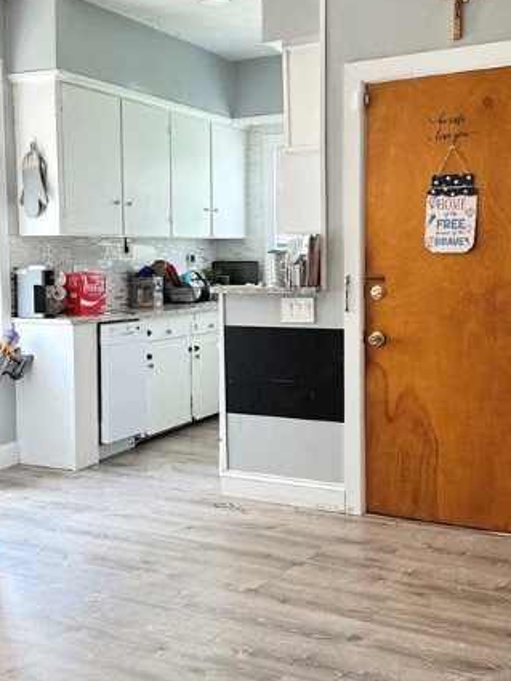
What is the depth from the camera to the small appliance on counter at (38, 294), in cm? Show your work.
Edge pixels: (35, 265), (35, 317)
Actual size across the line of sight ≈ 30.9 cm
Apparent size = 317 − 265 = 52 px
Focal length ≈ 850 px
Distance = focal length × actual size / apparent size = 850 × 30.9 / 52 = 505.1 cm
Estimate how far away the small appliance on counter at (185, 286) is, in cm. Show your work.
Edge pixels: (164, 288), (209, 288)
Actual size across the line of sight ≈ 33.2 cm
Apparent size = 209 − 164 = 45 px
Distance = focal length × actual size / apparent size = 850 × 33.2 / 45 = 627.1 cm
